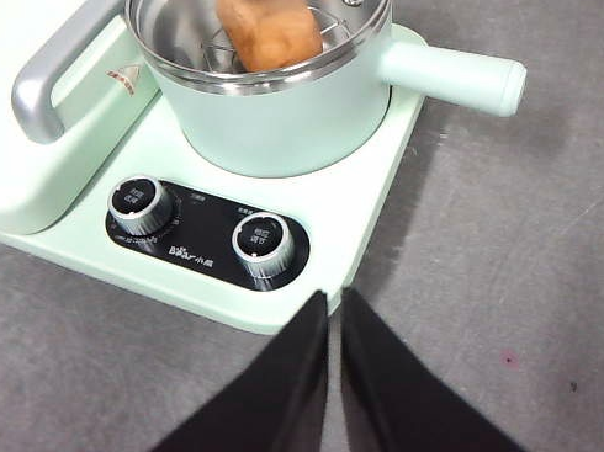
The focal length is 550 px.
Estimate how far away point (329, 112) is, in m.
0.325
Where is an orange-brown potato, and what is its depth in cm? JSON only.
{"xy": [270, 27], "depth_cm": 32.8}
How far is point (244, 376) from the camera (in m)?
0.085
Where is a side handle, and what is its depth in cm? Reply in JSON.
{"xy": [32, 107], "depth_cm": 33.4}
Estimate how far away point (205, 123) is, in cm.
33.2
